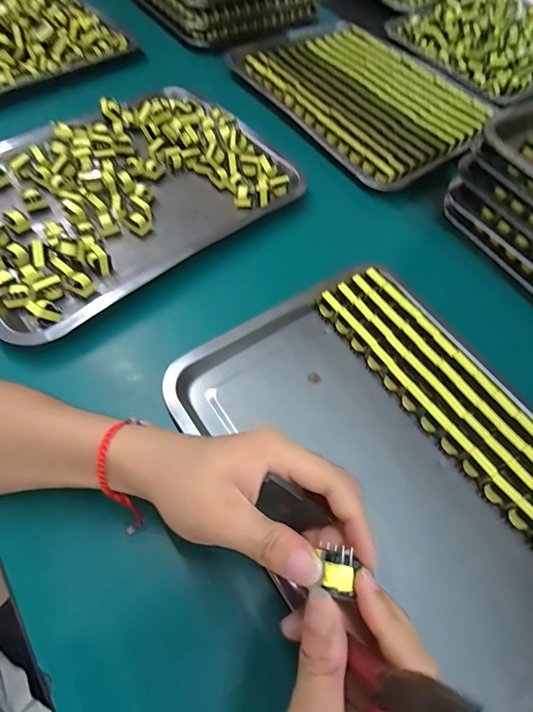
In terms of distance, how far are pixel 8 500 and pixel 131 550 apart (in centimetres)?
9.9

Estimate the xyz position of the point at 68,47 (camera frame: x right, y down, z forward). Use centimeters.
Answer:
(-29.8, -46.3, 57.4)

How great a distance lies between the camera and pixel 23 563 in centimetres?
28.1

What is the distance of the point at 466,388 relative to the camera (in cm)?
34.9

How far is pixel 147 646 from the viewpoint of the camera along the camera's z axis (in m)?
0.28

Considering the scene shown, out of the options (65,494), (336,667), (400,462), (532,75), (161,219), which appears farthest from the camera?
(532,75)

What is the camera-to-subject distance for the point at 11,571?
0.28 m

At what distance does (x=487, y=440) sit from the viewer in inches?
12.96

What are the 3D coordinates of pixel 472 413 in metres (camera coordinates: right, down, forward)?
(0.183, 0.051, 0.339)

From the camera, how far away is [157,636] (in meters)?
0.28

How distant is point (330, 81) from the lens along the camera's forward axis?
59.1cm

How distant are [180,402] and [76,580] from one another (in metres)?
0.15

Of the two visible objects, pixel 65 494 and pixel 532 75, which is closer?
pixel 65 494

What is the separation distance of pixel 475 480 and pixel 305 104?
533 mm

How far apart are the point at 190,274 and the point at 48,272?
137 mm

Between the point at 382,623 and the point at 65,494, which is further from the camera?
the point at 65,494

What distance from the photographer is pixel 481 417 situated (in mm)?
338

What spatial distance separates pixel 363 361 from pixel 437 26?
0.70 metres

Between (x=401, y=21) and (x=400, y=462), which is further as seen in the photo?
(x=401, y=21)

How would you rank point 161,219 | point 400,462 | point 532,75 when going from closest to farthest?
point 400,462
point 161,219
point 532,75

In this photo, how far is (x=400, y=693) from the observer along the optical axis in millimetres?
157

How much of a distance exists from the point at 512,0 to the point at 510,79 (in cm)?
25.6

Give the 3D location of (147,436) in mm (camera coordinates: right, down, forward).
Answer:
(-76, 51, 243)
